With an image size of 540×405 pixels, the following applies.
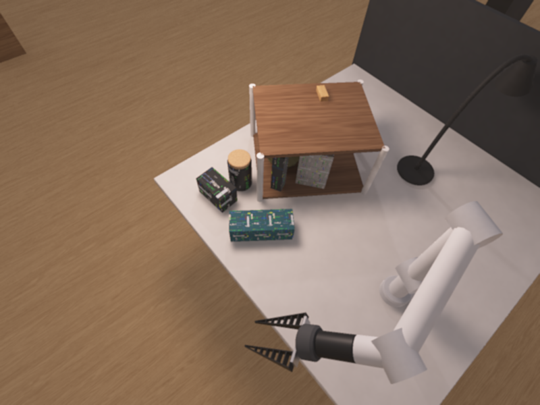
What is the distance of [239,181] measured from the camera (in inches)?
42.81

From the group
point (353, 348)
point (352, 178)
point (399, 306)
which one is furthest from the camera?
point (352, 178)

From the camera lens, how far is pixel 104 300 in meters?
1.719

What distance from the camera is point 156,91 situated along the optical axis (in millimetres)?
2568

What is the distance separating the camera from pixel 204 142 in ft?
7.579

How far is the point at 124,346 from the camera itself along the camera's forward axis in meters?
1.608

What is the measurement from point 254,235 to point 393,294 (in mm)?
432

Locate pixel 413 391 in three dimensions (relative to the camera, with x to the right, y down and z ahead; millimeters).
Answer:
(363, 478, 841)

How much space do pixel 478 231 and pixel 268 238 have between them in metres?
0.588

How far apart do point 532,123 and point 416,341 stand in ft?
3.172

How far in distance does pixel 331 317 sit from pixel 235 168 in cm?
52.2

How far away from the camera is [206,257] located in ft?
6.114

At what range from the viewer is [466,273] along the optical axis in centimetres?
101.4

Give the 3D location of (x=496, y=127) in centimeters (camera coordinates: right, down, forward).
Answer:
(81.6, -26.9, 119.7)

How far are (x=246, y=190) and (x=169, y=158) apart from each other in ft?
4.156

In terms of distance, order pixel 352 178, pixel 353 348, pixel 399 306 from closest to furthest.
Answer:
pixel 353 348, pixel 399 306, pixel 352 178

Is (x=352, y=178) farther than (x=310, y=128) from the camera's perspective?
Yes

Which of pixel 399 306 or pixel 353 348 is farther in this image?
pixel 399 306

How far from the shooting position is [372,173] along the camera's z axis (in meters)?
1.053

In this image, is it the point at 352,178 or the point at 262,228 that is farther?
the point at 352,178

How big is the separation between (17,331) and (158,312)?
2.213ft

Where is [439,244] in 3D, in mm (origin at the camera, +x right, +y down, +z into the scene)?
(351, 87, 687)

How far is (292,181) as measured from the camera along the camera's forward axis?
115.6cm
